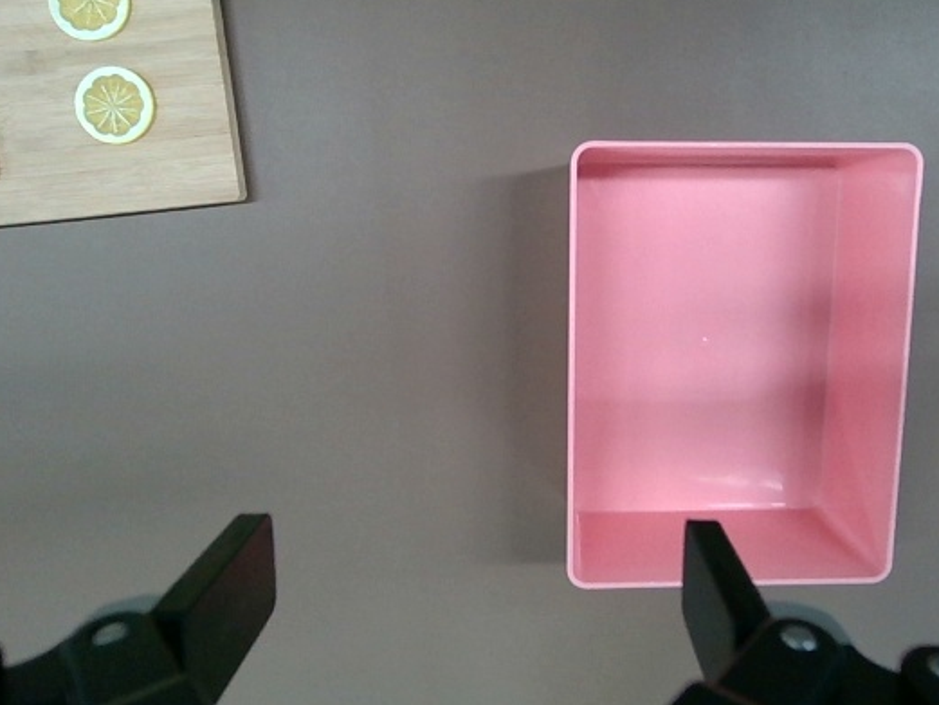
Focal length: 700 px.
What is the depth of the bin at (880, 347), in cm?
52.7
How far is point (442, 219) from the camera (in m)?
0.57
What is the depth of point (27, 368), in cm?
57.5
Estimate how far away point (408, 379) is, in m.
0.58
